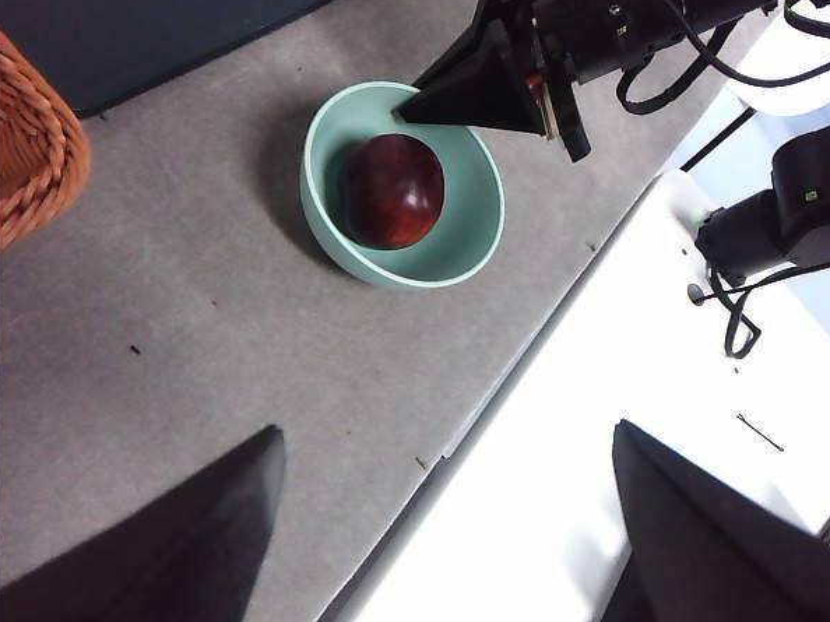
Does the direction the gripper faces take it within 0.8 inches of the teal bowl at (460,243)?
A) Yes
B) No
B
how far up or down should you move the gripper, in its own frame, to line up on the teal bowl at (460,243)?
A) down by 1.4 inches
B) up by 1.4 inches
A
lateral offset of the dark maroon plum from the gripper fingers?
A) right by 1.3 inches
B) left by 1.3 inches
B
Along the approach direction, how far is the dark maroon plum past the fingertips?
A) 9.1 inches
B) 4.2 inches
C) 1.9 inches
A
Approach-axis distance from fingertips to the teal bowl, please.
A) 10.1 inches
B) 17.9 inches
A
